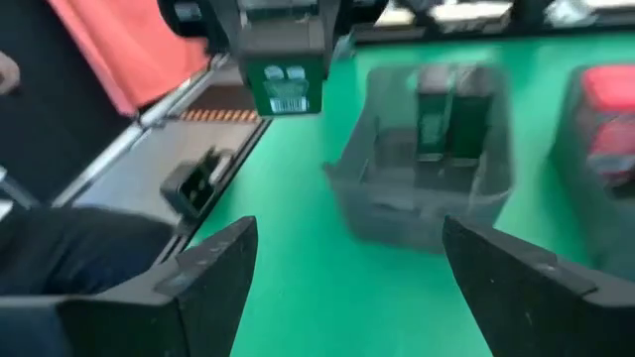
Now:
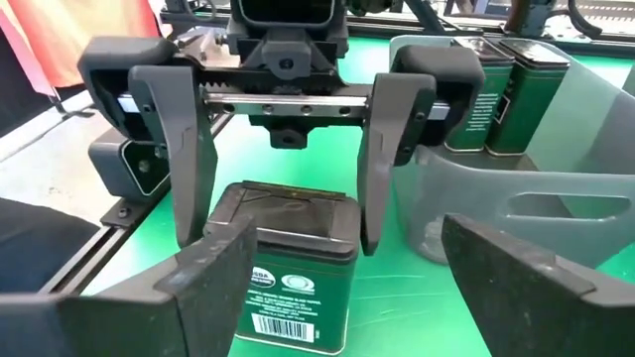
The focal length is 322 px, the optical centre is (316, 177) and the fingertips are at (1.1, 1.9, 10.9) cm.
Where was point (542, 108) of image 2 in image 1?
[479, 125]
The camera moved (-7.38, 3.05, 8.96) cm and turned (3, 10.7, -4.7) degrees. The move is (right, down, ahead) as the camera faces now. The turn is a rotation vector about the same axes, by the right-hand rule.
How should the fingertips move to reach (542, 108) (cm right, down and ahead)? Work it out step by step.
Same point in image 1: (479, 125)
Lens distortion: small
Without the rotation = (479, 125) rotated by (-3, -10.7, 4.7) degrees = (411, 155)
Parallax in x = 411 - 542 = -131 px
Pixels from centre = 411 - 316 = 95 px
Depth = (focal length * move right - pixels from centre * move ahead) / parallax = (322 * (-7.38) - 95 * 8.96) / (-131) = (-2376.36 - 851.2) / (-131) = -3227.56 / (-131) = 24.6 cm
Right of the camera: about 17.5 cm
Down from the camera: about -5.4 cm
Offset = (right, down, depth) - fingertips = (17.5, -5.4, 24.6) - (1.1, 1.9, 10.9) = (16.4, -7.3, 13.7) cm
Would the fingertips close on that exact spot? no
